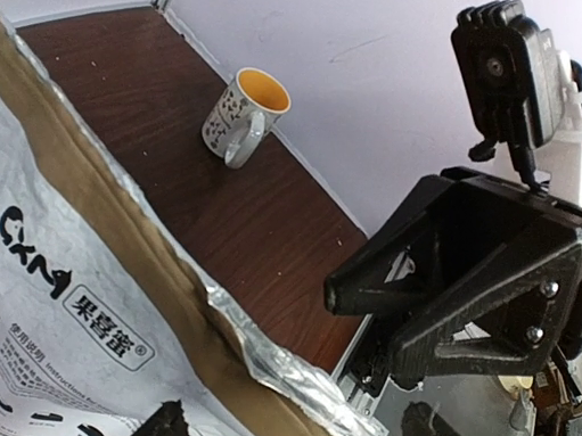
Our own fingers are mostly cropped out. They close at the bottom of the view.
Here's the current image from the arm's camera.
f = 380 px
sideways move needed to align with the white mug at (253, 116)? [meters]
left: 0.056

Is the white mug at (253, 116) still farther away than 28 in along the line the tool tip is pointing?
no

